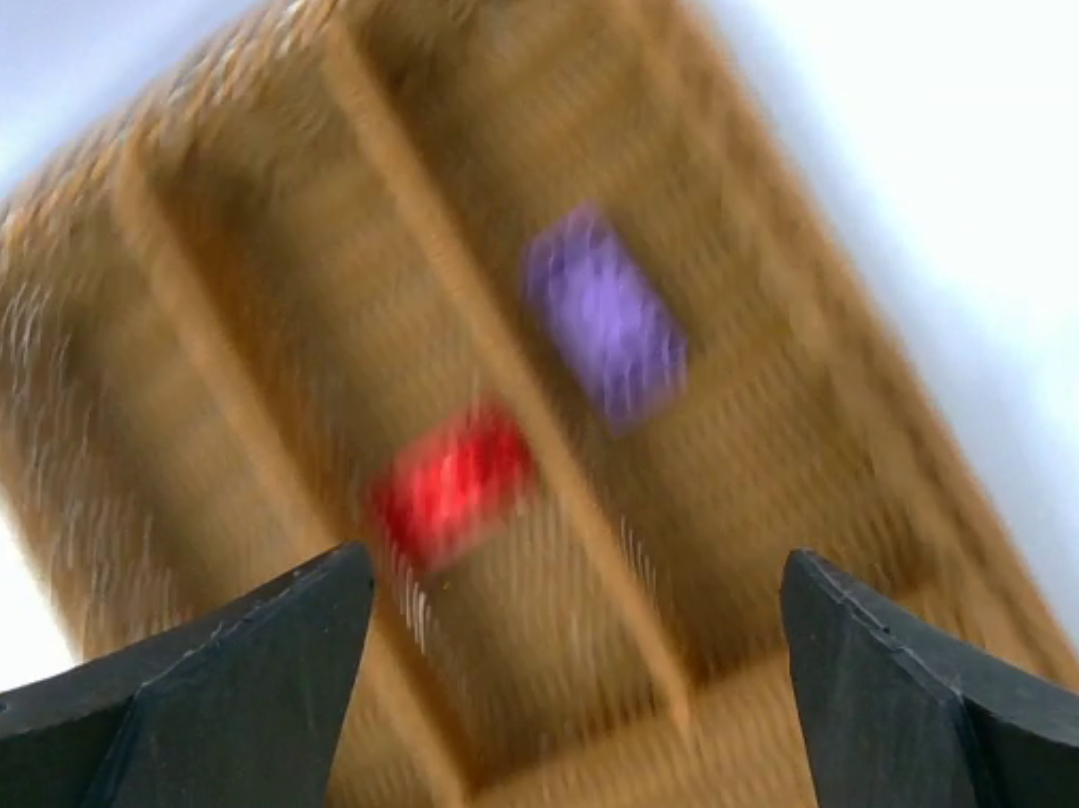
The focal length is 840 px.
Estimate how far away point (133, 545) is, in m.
0.327
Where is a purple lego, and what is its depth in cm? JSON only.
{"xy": [607, 320], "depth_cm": 29.0}
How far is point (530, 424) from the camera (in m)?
0.266
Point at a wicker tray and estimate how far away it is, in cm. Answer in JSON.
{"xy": [256, 283], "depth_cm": 32.5}
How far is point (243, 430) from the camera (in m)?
0.282
